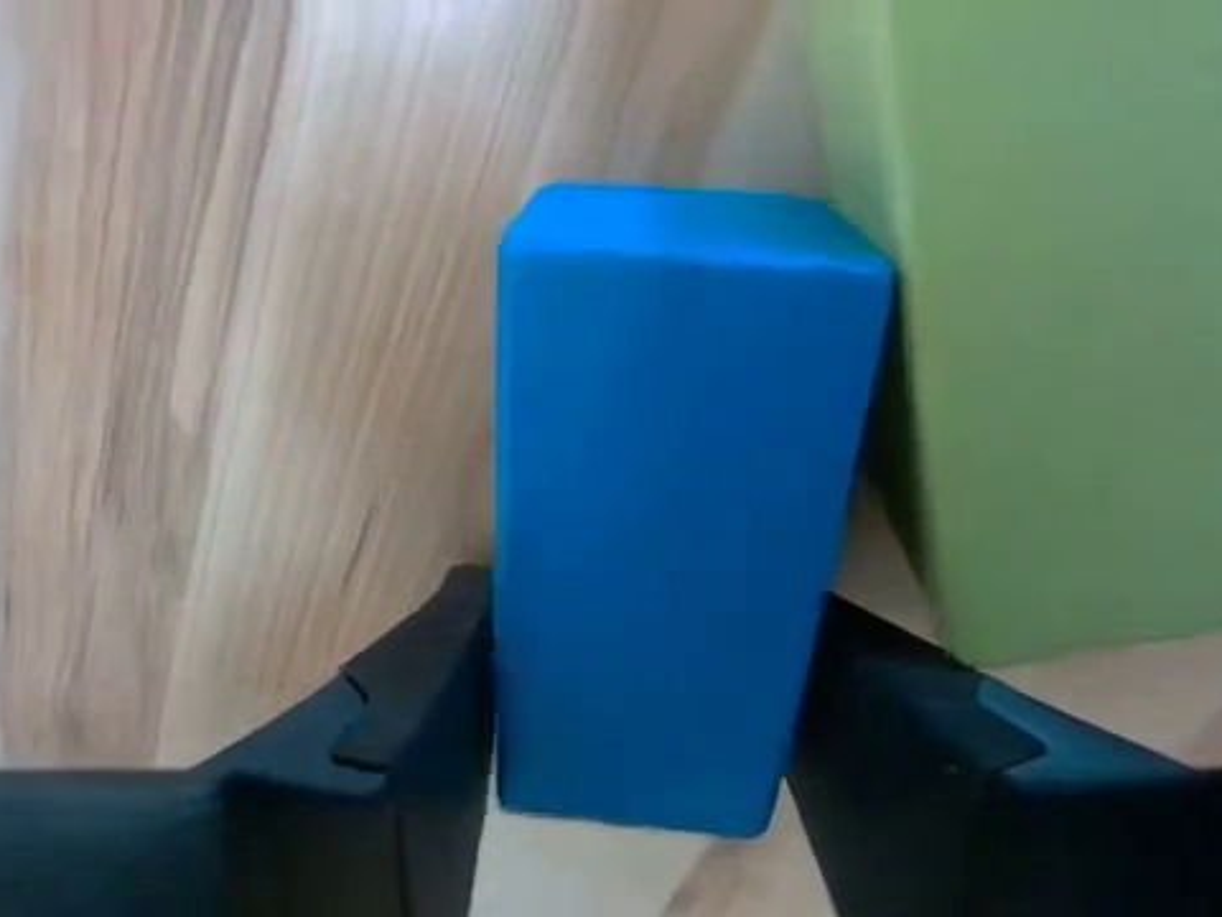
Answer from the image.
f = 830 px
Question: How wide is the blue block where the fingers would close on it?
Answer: That'd be about 3.1 centimetres.

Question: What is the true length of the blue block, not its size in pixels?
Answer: Estimated 6.7 centimetres.

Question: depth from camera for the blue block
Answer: The blue block sits about 7.3 centimetres away.

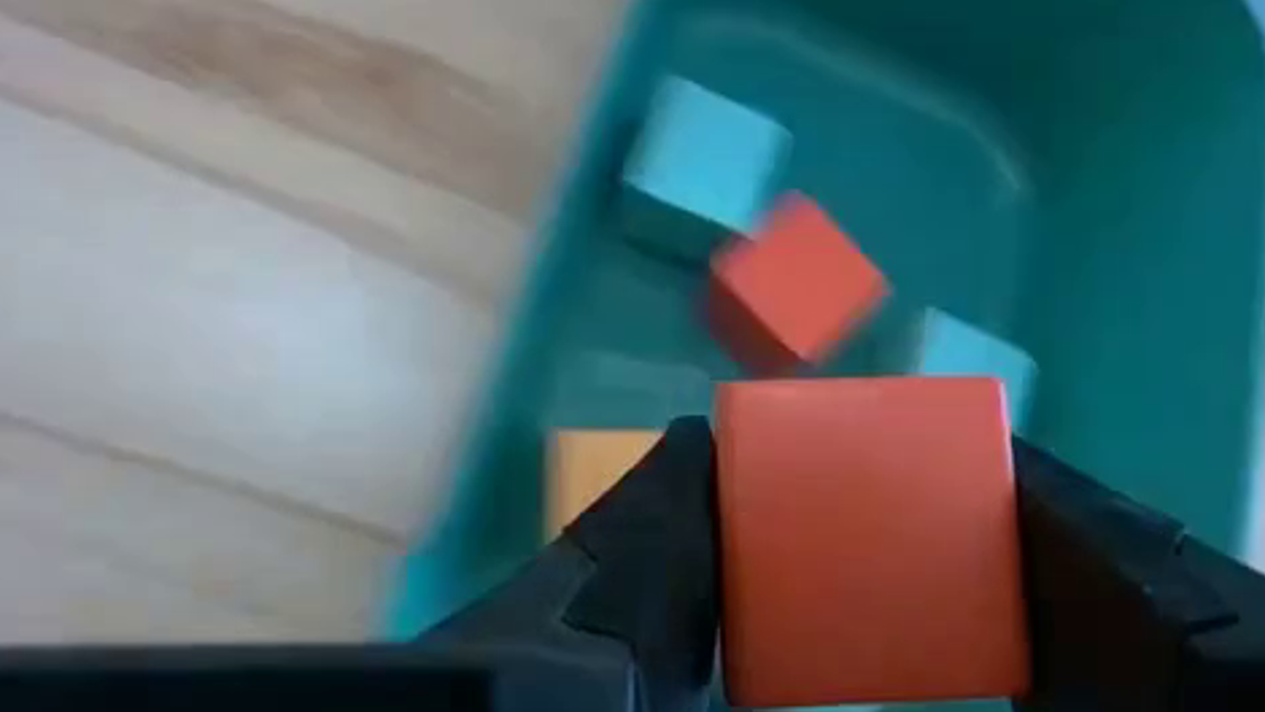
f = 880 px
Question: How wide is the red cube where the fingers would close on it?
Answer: That'd be about 2.9 centimetres.

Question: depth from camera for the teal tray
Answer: The teal tray sits about 22.1 centimetres away.

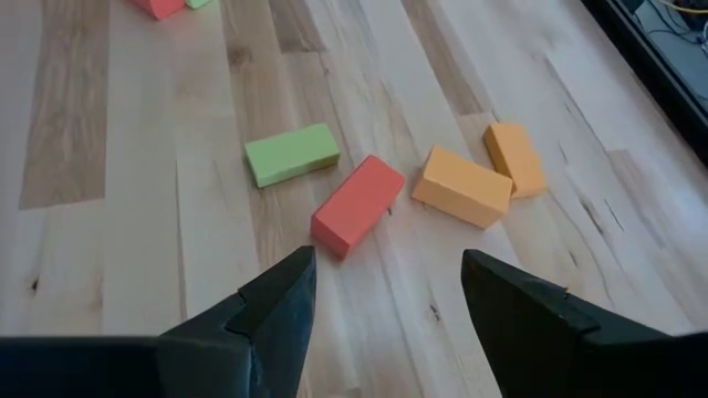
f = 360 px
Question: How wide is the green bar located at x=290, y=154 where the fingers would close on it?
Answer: That'd be about 3.2 centimetres.

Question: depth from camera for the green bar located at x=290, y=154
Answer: The green bar located at x=290, y=154 sits about 24.6 centimetres away.

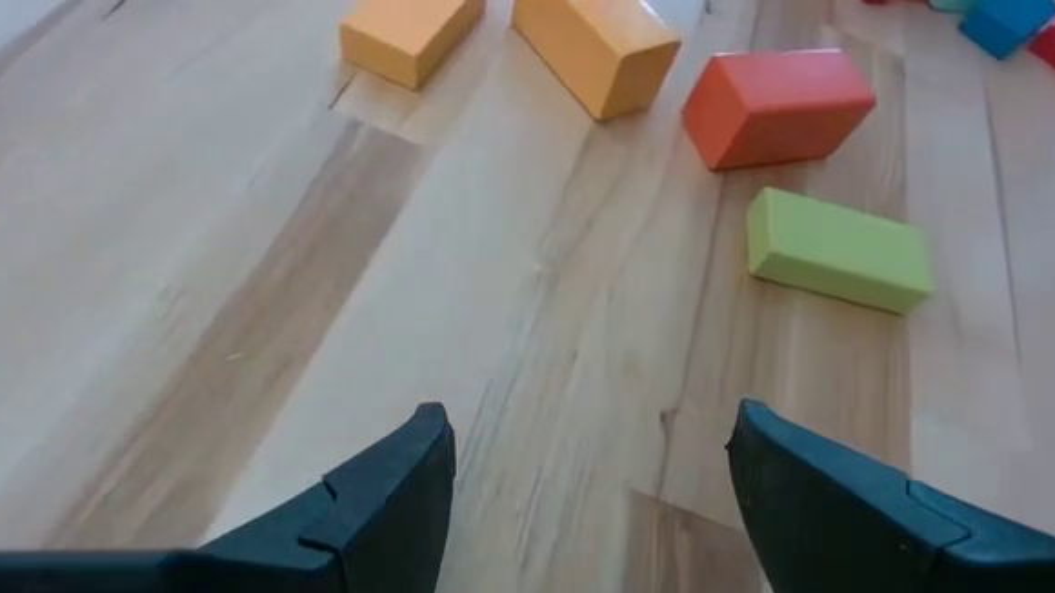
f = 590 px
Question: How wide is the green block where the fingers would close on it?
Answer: That'd be about 3.2 centimetres.

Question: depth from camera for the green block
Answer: The green block sits about 19.5 centimetres away.

